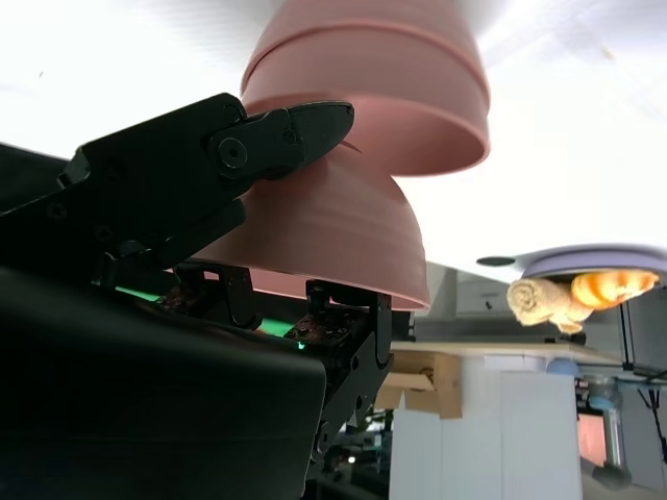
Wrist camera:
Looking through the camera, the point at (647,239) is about 46.3 cm away.
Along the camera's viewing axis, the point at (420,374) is 188.7 cm out.
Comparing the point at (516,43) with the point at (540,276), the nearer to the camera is the point at (516,43).
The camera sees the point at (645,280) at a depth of 50.5 cm.
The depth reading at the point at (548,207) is 41.5 cm.
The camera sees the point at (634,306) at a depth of 150.8 cm.
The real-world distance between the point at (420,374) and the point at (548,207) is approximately 160.1 cm.
